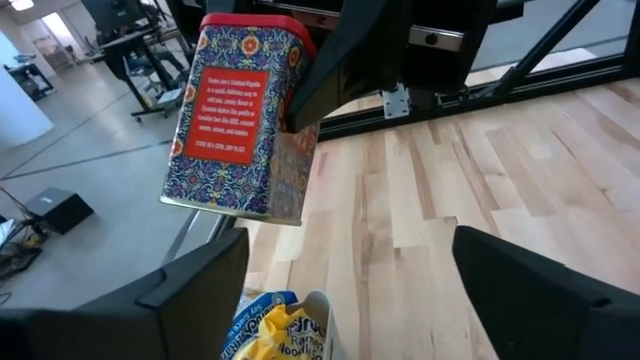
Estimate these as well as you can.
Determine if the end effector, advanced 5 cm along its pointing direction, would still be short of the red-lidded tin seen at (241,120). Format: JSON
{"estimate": false}
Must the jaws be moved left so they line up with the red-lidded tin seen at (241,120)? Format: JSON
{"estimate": true}
